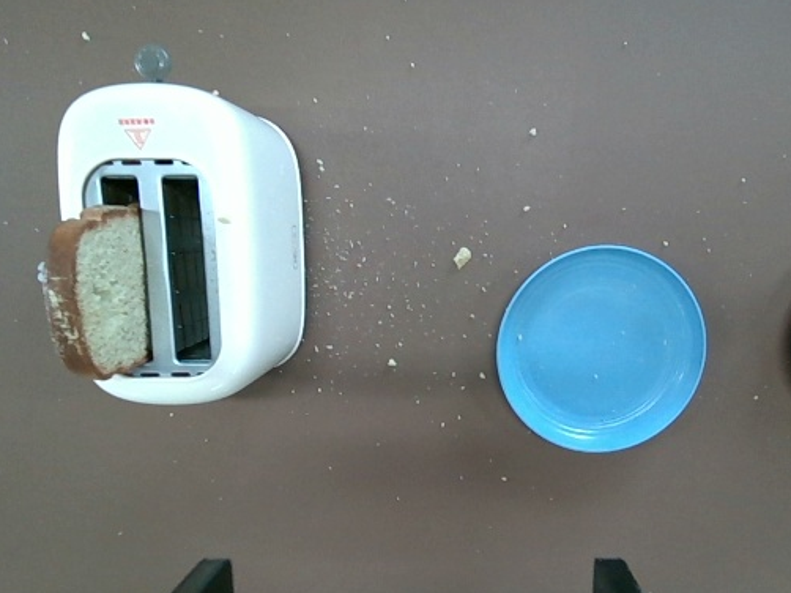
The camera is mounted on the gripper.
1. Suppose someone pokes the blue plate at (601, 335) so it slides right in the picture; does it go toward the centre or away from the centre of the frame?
away from the centre
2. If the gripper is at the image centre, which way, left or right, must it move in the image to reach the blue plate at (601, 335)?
right
